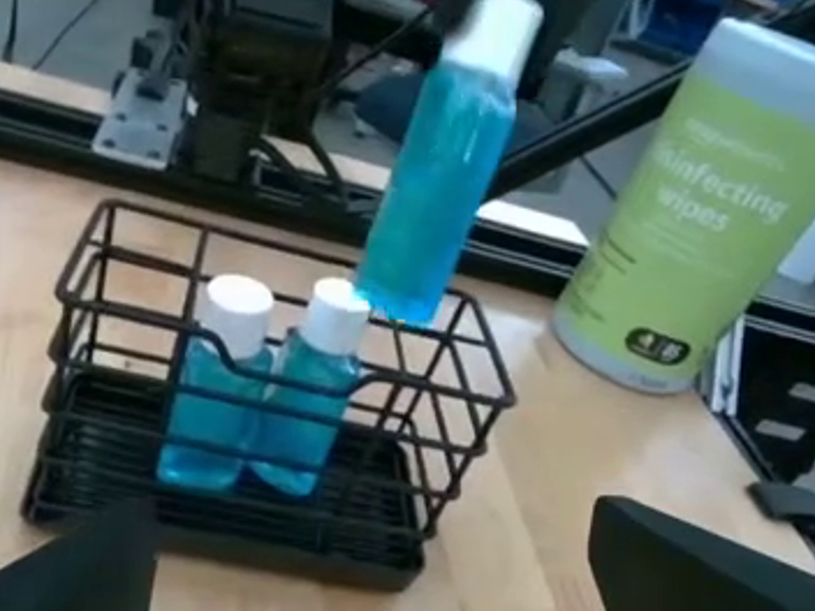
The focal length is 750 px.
vertical distance from gripper axis to the holder at (343, 535) (gripper frame)? Round it.
4 inches down
vertical distance from gripper axis to the white cap at (487, 47) (gripper frame)? Round it.
3 inches up
How far does the hand need to go straight ahead to be even with the blue mouthwash bottle at (318, 359)? Round it.
approx. 6 inches
Is the blue mouthwash bottle at (318, 359) within 2 inches of the gripper's line of approach? Reply YES or NO.
YES
Tell me the along-axis distance from the gripper's tips to the holder at (343, 535). Round it.
approx. 7 inches
